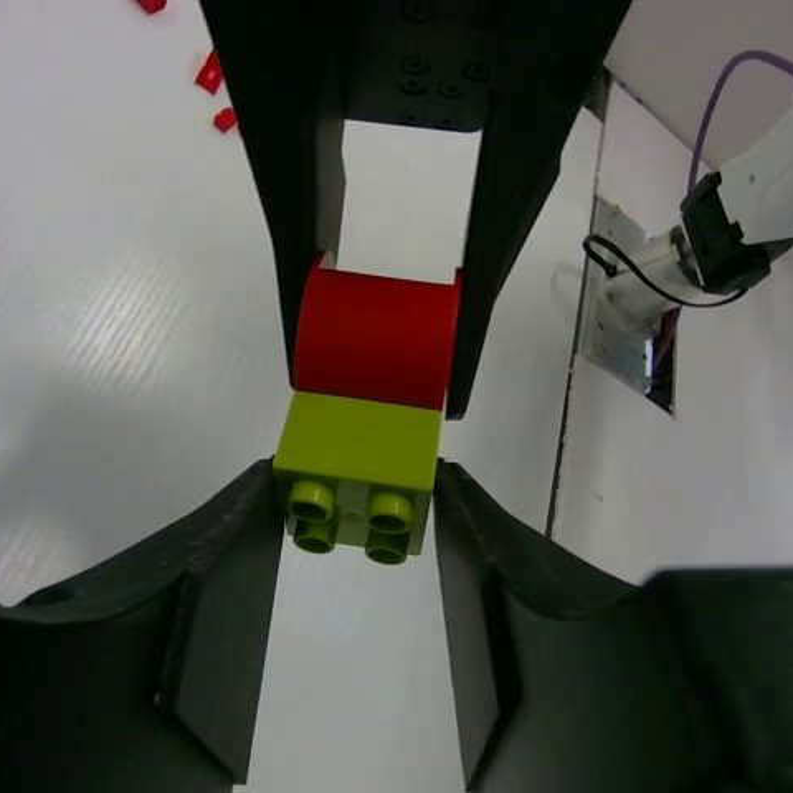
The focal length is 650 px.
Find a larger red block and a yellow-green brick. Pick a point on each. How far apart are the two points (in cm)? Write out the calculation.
Larger red block: pixel (375, 337), depth ≈ 13.1 cm
Yellow-green brick: pixel (354, 466), depth ≈ 12.7 cm
Gap across the image ≈ 2.6 cm
Depth gap = 13.1 − 12.7 = 0.4 cm
Total distance = √(gap across the image² + depth gap²) = √(2.6² + 0.4²) = 2.6 cm
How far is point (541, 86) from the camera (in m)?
0.116
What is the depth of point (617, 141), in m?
0.727
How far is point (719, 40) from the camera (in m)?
0.702
